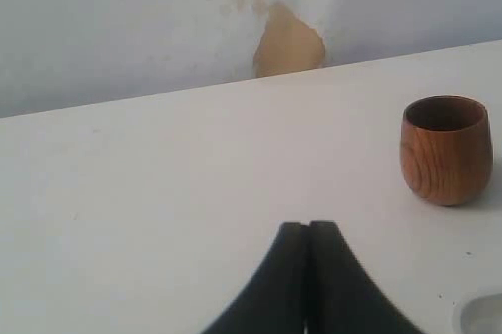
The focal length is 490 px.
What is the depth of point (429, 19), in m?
0.745
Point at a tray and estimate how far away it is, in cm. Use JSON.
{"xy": [487, 320], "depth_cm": 31.1}
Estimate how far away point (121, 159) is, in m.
0.572
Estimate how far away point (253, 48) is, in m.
0.750
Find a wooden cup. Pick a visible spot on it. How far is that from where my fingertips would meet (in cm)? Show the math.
Where the fingertips would meet: at (306, 249), depth ≈ 12.0 cm
Wooden cup: at (446, 152), depth ≈ 37.8 cm
Ahead = object depth - fingertip depth = 37.8 - 12.0 = 25.8 cm
Right of the fingertips ≈ 11.1 cm
Down from the fingertips ≈ -0.6 cm
Total distance = sqrt(ahead^2 + right^2 + down^2) = sqrt(25.8^2 + 11.1^2 + (-0.6)^2) = 28.1 cm
